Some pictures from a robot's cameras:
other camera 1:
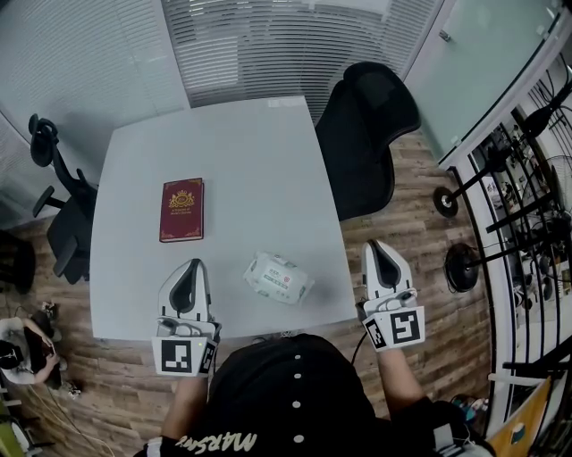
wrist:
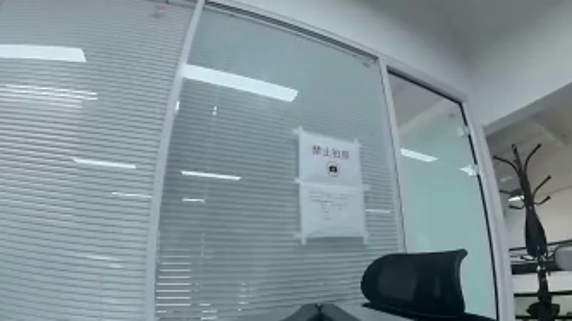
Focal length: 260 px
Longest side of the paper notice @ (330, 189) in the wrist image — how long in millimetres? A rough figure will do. 440 millimetres.
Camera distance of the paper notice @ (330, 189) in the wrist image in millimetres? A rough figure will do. 1092 millimetres.
